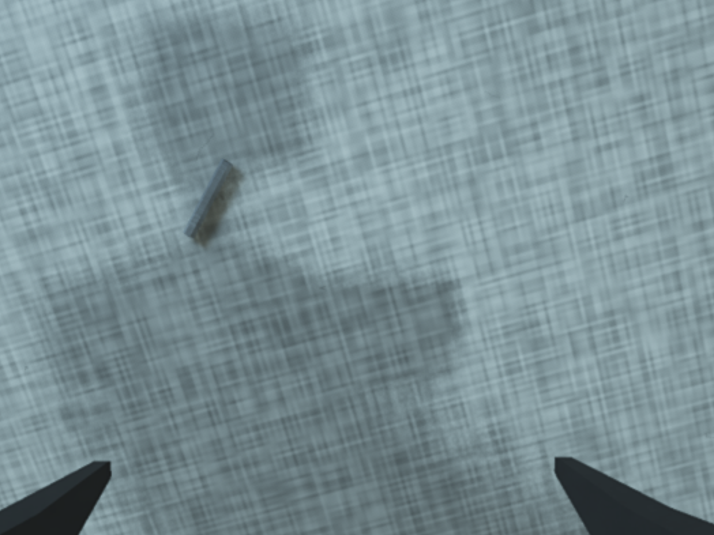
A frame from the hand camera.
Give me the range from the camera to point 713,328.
Looks like 28.7 cm.
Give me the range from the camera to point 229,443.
Looks like 28.9 cm.
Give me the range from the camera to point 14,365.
Looks like 27.9 cm.
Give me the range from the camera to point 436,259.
Looks like 27.7 cm.
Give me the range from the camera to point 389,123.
Looks like 26.7 cm.
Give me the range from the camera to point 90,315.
Looks like 27.7 cm.
